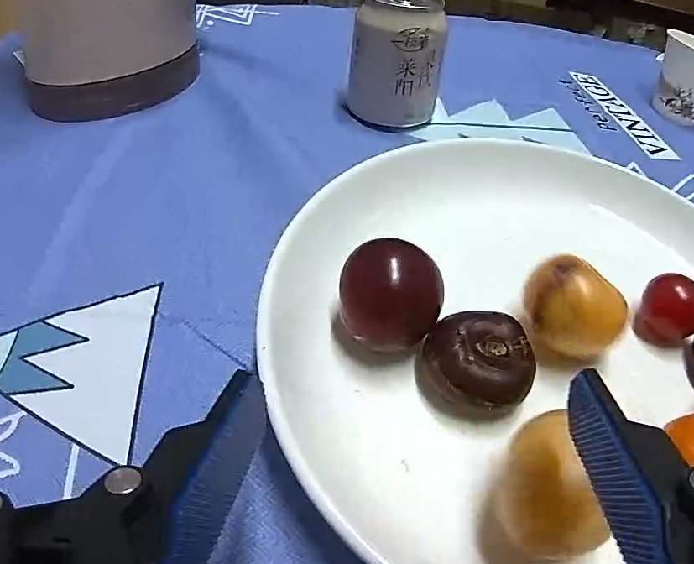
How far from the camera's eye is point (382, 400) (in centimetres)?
18.3

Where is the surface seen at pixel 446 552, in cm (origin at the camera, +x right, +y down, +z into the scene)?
(2.7, 8.2, 13.9)

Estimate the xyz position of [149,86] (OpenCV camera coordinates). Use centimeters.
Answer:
(-15.2, -14.2, 35.0)

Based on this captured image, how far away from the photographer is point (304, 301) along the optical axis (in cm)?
19.4

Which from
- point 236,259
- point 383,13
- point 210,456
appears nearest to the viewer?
point 210,456

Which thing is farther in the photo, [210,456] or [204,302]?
[204,302]

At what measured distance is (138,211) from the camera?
0.871 feet

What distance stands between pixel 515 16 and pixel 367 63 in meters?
1.13

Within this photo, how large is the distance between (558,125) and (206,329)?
317mm

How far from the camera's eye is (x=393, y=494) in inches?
6.09

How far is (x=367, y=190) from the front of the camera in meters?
0.24

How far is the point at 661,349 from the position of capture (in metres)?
0.21

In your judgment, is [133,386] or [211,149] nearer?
[133,386]

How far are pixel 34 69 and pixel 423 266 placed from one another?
1.123 feet

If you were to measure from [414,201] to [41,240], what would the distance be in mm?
200

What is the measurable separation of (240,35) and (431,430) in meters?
0.42

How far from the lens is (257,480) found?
0.17 metres

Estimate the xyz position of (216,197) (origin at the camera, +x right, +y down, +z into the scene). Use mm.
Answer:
(-73, -45, 278)

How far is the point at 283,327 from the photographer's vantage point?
176 mm

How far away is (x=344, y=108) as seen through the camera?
1.188ft

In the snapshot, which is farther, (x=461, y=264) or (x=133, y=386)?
(x=461, y=264)

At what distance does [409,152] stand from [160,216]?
0.14m

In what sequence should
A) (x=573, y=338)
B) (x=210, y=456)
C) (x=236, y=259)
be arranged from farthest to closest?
(x=236, y=259) > (x=573, y=338) > (x=210, y=456)
